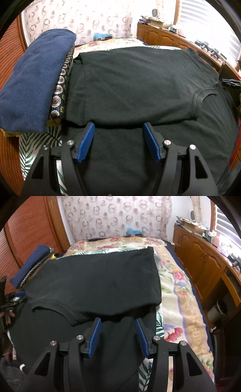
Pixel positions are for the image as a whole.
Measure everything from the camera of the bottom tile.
Input: Pixel (x=132, y=286) vs the bed at (x=180, y=301), which is nearer the lens?
[a] the bed at (x=180, y=301) [b] pixel (x=132, y=286)
Output: b
Input: Is the camera closer to pixel (x=89, y=360) than to pixel (x=118, y=270)?
[a] No [b] Yes
Output: b
Input: I need to know if pixel (x=114, y=263) is closer than 100mm to the camera.
[a] Yes [b] No
Output: b
